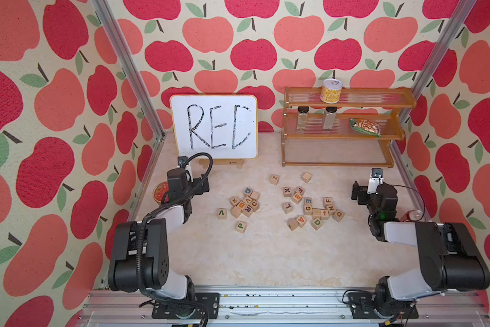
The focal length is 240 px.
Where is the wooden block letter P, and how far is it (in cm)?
(240, 226), 88.9 cm
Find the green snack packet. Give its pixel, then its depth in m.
(368, 127), 0.965 m
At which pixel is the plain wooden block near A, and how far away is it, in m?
(292, 224), 0.909 m
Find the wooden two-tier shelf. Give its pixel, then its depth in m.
(365, 113), 1.171 m
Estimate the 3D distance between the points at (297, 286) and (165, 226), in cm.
51.2
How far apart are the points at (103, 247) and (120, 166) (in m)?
0.291
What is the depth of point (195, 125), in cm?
99.5
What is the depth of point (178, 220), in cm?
64.5
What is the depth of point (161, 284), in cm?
45.9
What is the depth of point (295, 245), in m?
0.883
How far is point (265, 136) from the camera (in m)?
1.241
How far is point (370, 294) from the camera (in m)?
0.771
